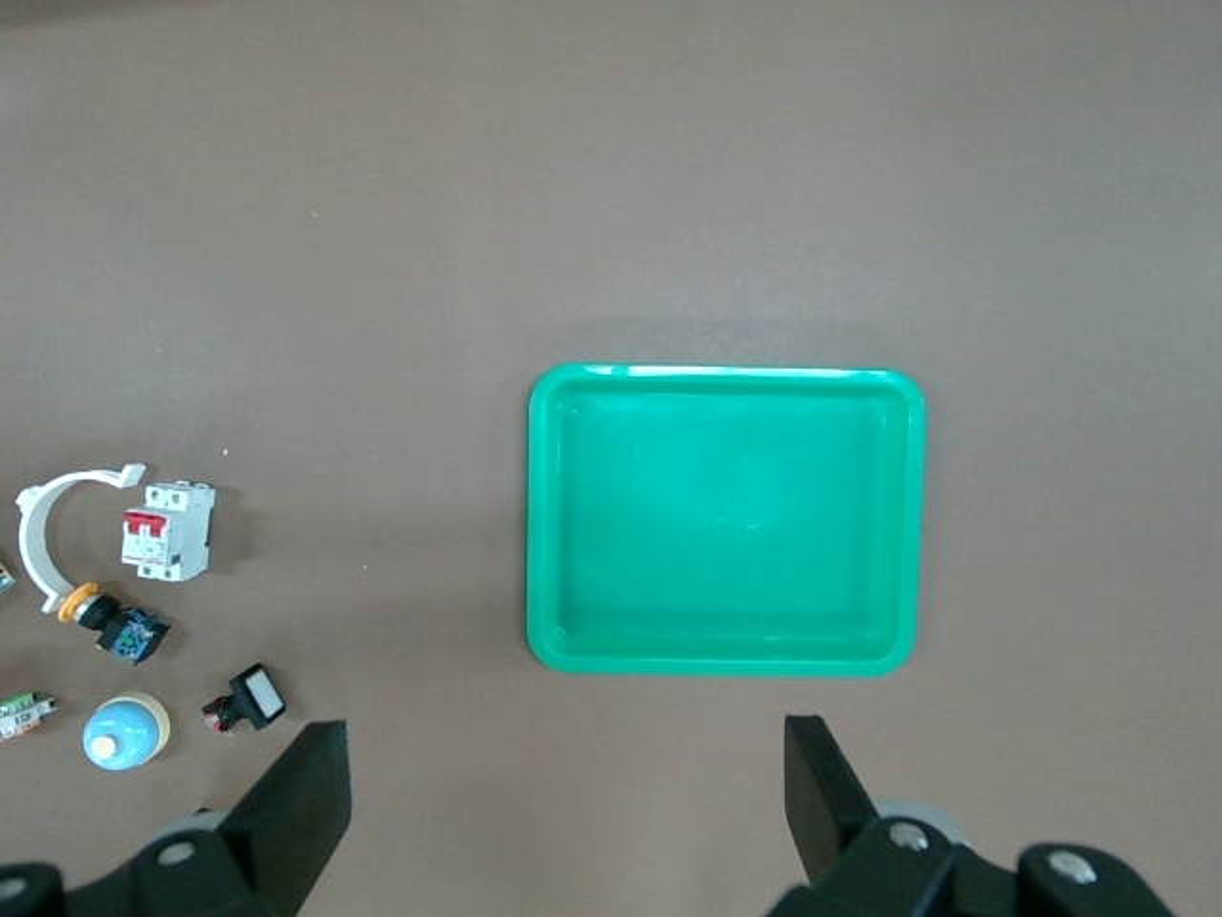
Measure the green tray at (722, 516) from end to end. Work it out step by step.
Real size ~ 33.1 cm
Opposite edges: (529, 517), (919, 524)
Apparent size = sqrt((919 - 529)**2 + (524 - 517)**2) = 390 px
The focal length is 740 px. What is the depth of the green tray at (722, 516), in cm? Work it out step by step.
Depth = focal length * real size / apparent size = 740 * 33.1 / 390 = 62.8 cm
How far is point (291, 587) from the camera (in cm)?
65.7
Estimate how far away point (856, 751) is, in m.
0.664
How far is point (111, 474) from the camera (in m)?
0.635
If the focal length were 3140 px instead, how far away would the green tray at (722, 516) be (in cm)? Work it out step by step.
Depth = focal length * real size / apparent size = 3140 * 33.1 / 390 = 266.5 cm
